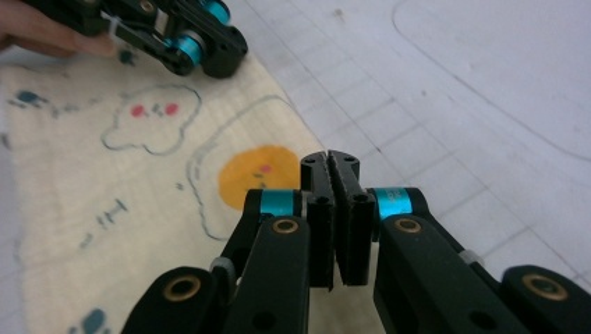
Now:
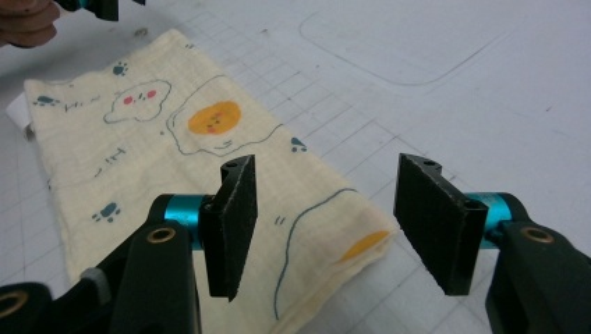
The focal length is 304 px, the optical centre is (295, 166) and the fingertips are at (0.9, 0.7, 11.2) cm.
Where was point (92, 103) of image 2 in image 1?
[91, 107]
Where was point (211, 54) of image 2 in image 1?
[258, 45]
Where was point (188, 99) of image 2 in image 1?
[223, 130]
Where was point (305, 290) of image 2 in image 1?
out of view
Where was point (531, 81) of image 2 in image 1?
out of view
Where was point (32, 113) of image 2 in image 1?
[9, 118]
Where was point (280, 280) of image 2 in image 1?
out of view
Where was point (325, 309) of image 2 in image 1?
out of view
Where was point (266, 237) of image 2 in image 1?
out of view
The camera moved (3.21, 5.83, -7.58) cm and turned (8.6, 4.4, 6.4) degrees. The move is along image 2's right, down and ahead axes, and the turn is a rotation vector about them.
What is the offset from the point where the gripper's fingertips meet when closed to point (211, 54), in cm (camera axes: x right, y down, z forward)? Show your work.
Match in image 1: (258, 45)
Lens distortion: small
Corrected for the turn = (258, 45) rotated by (-8.6, -4.4, -6.4) degrees = (226, 100)
Disparity in y = 100 - 54 = 46 px
Pixels from centre = 100 - 166 = -66 px
Depth = (focal length * move down - pixels from centre * move ahead) / disparity = (304 * 5.83 - (-66) * (-7.58)) / 46 = (1772.32 - 500.28) / 46 = 1272.04 / 46 = 27.7 cm
Right of the camera = (x - centre x) * depth / focal length = (211 - 295) * 27.7 / 304 = -7.7 cm
Down from the camera = (y - centre y) * depth / focal length = (54 - 166) * 27.7 / 304 = -10.2 cm
Offset = (right, down, depth) - fingertips = (-7.7, -10.2, 27.7) - (0.9, 0.7, 11.2) = (-8.6, -10.9, 16.5) cm
Between the fingers? no
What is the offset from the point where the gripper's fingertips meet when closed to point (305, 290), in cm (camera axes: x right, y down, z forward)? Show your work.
Match in image 1: out of view, so can't triangulate
Depth ≈ 13.4 cm
Right of the camera = (x - centre x) * depth / focal length = (305 - 295) * 13.4 / 304 = 0.4 cm
Down from the camera = (y - centre y) * depth / focal length = (290 - 166) * 13.4 / 304 = 5.5 cm
Offset = (right, down, depth) - fingertips = (0.4, 5.5, 13.4) - (0.9, 0.7, 11.2) = (-0.5, 4.8, 2.2) cm
Between the fingers? no
